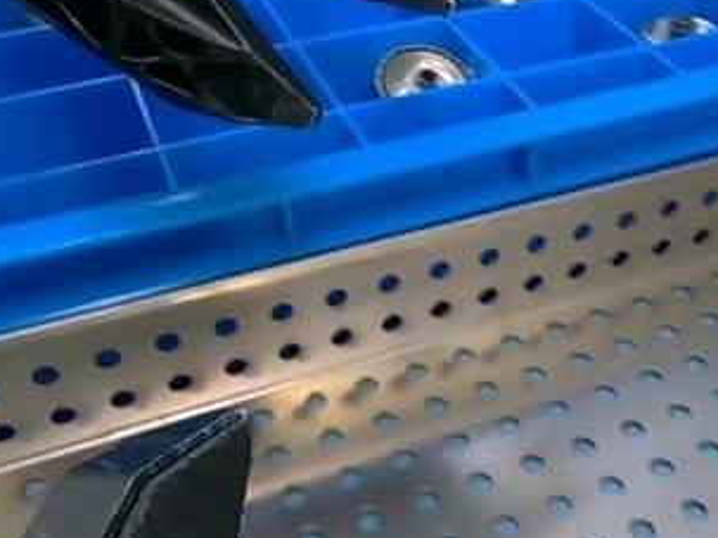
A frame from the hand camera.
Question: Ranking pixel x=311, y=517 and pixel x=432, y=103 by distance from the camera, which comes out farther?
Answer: My answer is pixel x=432, y=103.

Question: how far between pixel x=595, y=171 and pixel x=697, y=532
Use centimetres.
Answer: Approximately 10.5 cm.

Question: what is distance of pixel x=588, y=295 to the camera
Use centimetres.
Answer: I'd say 27.8 cm.

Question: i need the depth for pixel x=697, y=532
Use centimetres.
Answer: About 21.2 cm.

